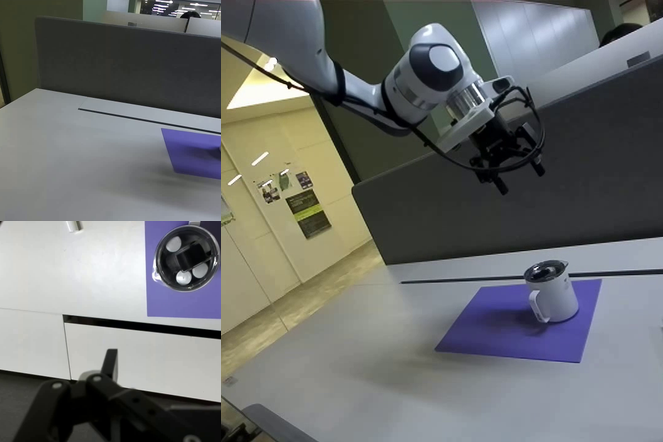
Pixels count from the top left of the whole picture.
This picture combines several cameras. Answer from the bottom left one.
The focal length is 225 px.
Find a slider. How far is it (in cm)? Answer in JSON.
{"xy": [191, 256], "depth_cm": 29.6}
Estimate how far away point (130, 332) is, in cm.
47.2
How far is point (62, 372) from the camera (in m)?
0.557
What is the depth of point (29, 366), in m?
0.568
